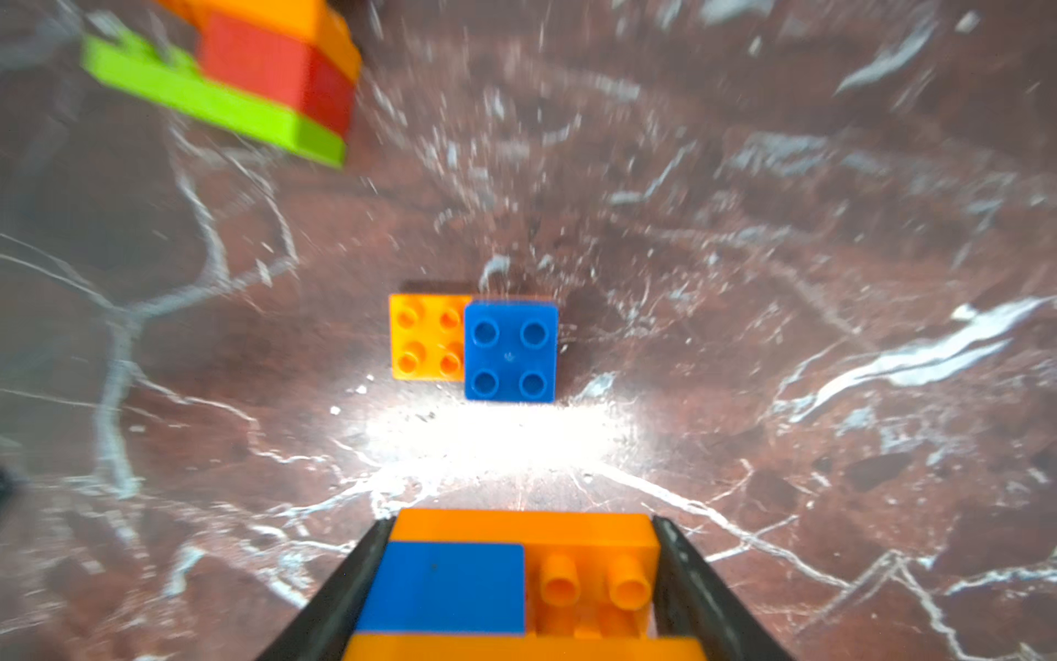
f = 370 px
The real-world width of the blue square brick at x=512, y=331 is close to 1.3 in.
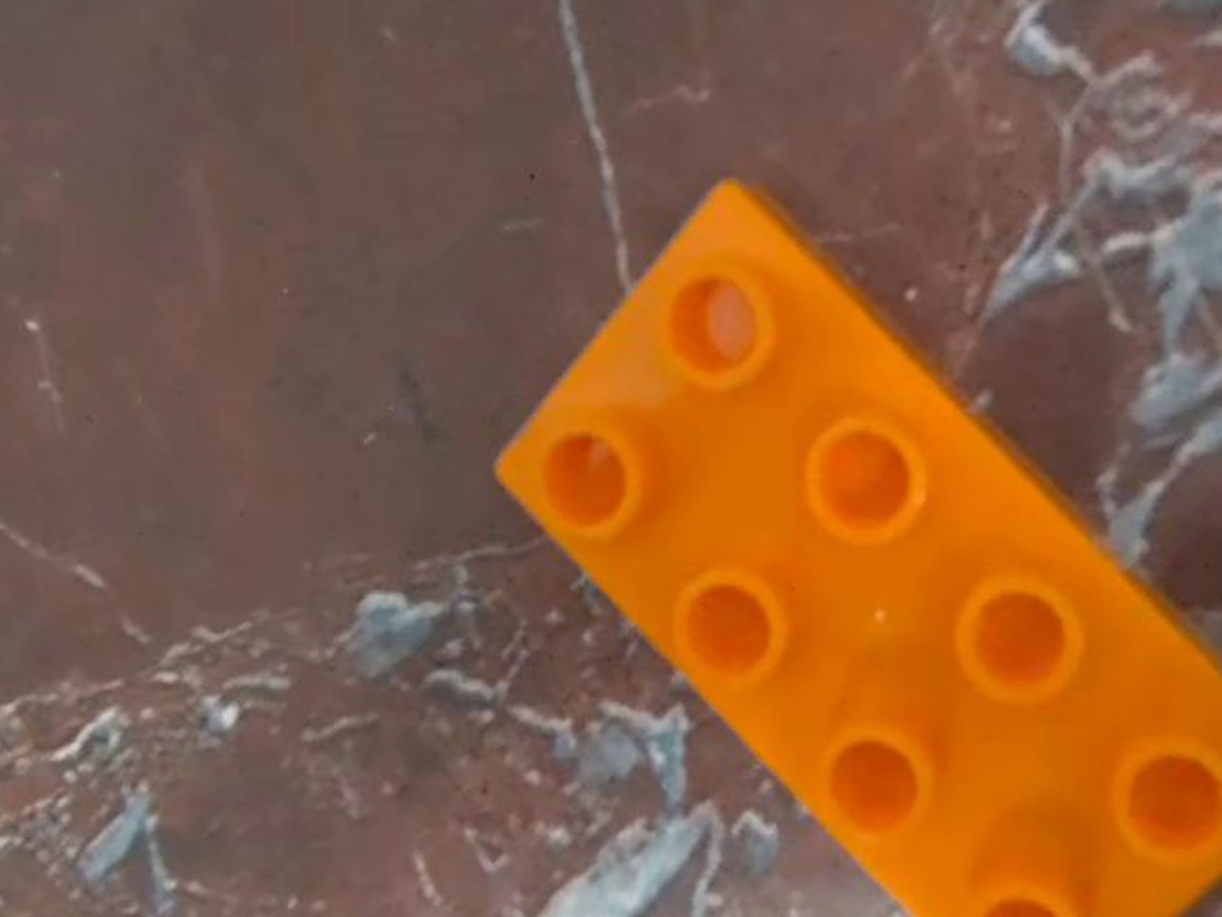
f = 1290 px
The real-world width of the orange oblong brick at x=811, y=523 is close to 1.2 in.
